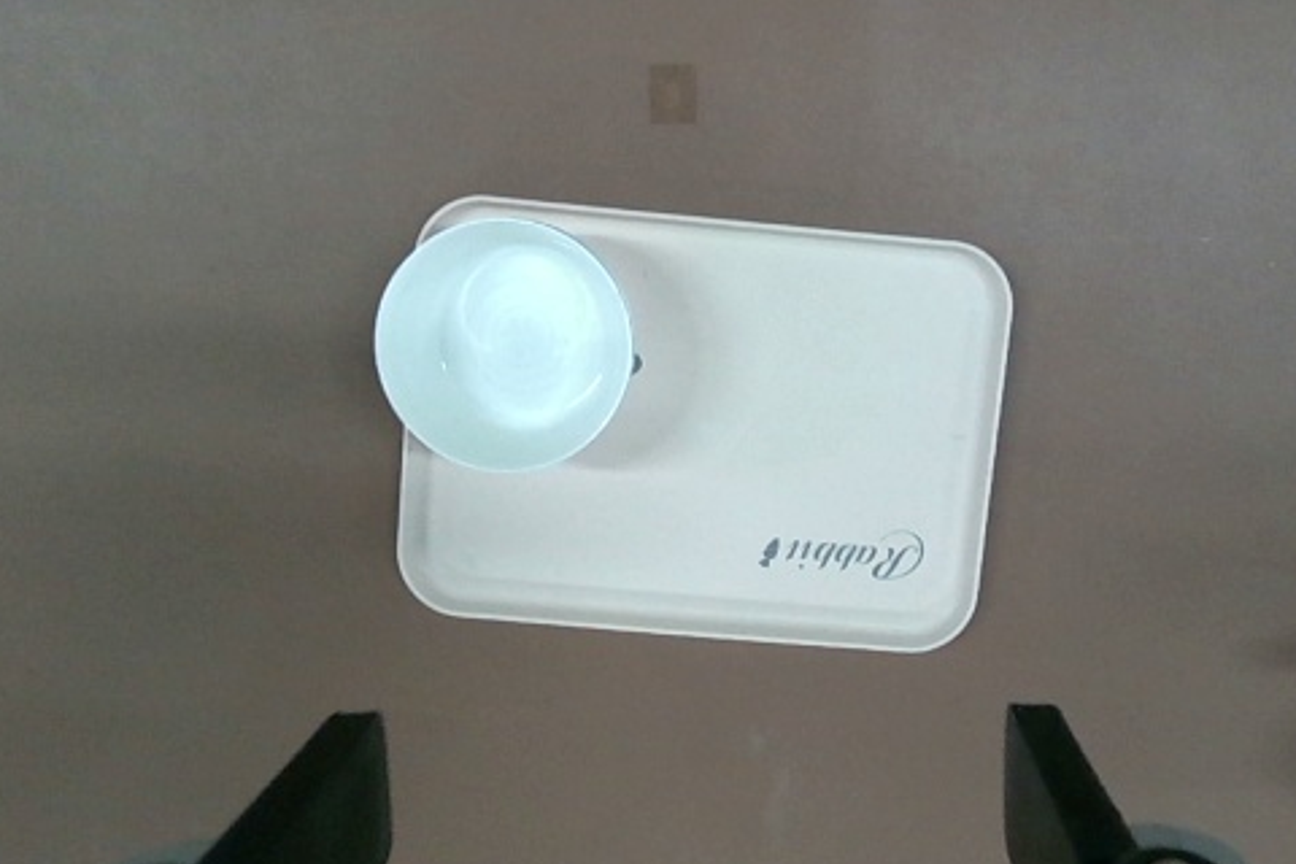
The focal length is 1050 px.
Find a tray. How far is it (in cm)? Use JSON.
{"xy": [814, 484], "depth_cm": 55.9}
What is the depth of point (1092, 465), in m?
0.57
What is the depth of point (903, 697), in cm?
57.6
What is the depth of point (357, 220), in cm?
53.7
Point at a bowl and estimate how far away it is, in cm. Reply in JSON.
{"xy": [506, 346], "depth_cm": 52.6}
